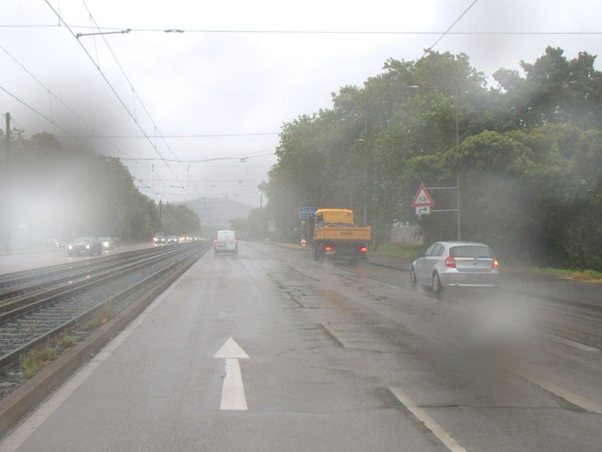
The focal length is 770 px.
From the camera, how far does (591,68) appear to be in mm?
50071

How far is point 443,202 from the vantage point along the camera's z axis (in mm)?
42888

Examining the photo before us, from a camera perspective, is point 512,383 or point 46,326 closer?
point 512,383

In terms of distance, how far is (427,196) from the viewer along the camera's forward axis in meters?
40.3

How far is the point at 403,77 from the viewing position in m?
66.2

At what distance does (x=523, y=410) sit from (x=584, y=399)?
89 centimetres

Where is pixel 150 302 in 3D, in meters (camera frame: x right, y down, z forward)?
(-3.24, 1.56, 16.44)

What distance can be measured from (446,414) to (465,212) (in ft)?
114

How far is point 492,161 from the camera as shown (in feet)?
101

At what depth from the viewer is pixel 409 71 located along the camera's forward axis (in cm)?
6614

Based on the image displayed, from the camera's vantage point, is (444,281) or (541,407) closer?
(541,407)

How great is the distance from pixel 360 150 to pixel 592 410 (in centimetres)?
5920

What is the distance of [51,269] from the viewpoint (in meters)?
34.3

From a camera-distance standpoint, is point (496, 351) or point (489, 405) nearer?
point (489, 405)

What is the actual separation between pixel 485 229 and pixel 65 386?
114ft

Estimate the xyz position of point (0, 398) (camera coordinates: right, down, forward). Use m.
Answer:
(-2.89, 1.58, 7.27)

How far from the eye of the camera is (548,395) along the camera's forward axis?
307 inches

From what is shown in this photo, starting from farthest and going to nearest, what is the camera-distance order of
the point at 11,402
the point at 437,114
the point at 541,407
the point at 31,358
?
the point at 437,114 > the point at 31,358 > the point at 541,407 > the point at 11,402

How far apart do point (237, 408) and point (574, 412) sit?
2.97 meters

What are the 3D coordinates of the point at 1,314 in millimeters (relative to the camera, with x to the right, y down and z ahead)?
(-6209, 1745, 15643)

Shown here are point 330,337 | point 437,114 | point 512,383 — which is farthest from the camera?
point 437,114

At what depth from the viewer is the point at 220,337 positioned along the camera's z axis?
1127cm

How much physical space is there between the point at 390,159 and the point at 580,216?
2593 cm
